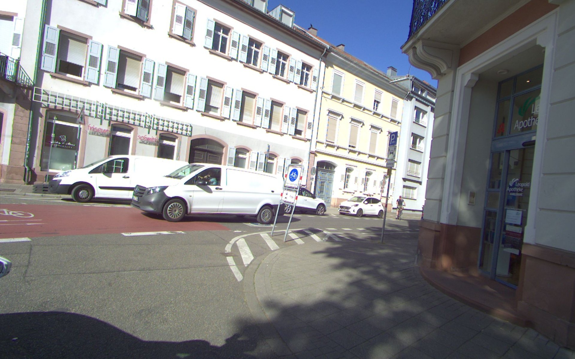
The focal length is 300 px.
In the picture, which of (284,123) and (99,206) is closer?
(99,206)

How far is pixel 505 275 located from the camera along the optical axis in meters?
5.60

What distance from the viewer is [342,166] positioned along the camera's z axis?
25713 mm

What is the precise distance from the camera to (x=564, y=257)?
3.09 meters

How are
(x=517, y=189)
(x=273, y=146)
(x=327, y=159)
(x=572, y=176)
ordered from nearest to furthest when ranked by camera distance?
(x=572, y=176)
(x=517, y=189)
(x=273, y=146)
(x=327, y=159)

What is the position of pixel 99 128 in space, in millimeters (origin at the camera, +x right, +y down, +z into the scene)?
(-9524, -2868, 14874)

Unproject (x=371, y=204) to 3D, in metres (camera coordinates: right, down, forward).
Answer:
(5.94, 1.18, 21.30)

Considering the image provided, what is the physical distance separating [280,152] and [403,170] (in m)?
15.9

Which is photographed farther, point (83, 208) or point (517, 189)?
point (83, 208)

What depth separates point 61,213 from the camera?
25.1 feet

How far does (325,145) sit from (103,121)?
15554mm

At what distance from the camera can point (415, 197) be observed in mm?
33353

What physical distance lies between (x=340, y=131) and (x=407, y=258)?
1963cm

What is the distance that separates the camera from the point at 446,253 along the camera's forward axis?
532 centimetres

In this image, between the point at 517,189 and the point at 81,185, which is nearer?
the point at 517,189

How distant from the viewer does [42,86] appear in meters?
13.4

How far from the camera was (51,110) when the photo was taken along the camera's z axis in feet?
45.0

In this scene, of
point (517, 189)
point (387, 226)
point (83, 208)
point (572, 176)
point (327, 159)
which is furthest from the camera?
point (327, 159)

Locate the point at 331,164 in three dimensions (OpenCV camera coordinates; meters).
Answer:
(3.64, -1.96, 25.52)

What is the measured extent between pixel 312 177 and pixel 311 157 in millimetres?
1557

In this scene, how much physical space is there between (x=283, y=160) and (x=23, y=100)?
567 inches

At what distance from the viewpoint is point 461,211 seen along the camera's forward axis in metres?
5.40

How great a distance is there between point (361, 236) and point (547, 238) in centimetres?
823
